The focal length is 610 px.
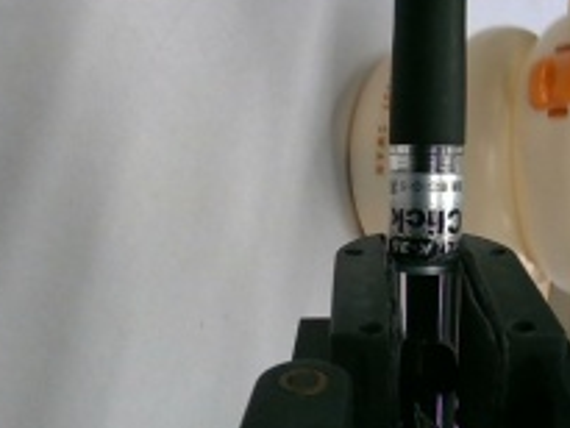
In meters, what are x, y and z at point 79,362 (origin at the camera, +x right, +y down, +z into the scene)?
(-0.047, 0.035, 0.147)

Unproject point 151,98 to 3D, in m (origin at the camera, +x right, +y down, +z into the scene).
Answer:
(-0.034, -0.030, 0.166)

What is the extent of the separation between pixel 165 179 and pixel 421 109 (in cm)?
10.3

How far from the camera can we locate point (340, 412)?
0.206 feet

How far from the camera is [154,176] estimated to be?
0.165 meters

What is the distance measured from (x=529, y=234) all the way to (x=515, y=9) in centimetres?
25.2

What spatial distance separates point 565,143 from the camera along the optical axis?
172 mm

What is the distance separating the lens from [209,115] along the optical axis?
180 millimetres

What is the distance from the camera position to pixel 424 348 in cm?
8.4

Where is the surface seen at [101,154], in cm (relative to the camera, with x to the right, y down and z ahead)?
(-4.3, -1.4, 15.4)

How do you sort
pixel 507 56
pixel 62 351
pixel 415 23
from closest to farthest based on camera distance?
pixel 415 23
pixel 62 351
pixel 507 56

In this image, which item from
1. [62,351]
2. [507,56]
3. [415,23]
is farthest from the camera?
[507,56]

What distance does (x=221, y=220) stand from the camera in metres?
0.182

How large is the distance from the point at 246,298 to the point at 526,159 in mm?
97

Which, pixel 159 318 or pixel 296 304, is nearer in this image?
pixel 159 318

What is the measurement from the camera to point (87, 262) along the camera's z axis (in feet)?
0.490

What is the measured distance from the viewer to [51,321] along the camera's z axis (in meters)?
0.142

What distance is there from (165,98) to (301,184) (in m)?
0.061

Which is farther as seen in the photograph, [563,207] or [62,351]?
[563,207]

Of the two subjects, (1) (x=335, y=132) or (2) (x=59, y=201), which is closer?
(2) (x=59, y=201)

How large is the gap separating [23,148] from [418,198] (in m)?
0.095

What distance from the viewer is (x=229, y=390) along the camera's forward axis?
183 millimetres
